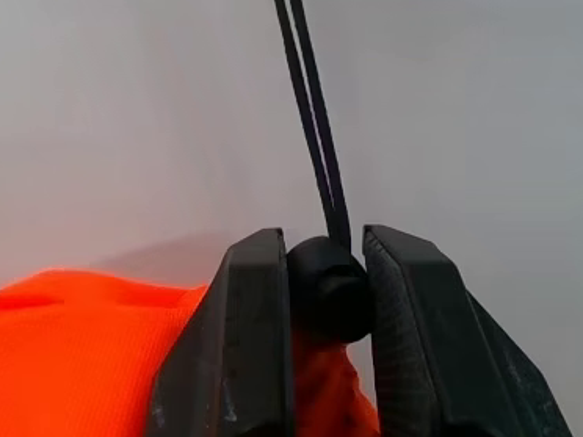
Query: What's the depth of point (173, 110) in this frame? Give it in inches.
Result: I'd estimate 4.7 in.
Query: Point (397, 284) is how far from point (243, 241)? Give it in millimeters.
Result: They're about 26 mm apart.
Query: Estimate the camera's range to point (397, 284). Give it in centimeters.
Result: Approximately 8.1 cm.
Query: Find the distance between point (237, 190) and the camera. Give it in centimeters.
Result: Around 11.5 cm.
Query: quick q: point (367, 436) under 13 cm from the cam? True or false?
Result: true
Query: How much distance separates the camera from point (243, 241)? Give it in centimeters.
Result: Roughly 9.5 cm.
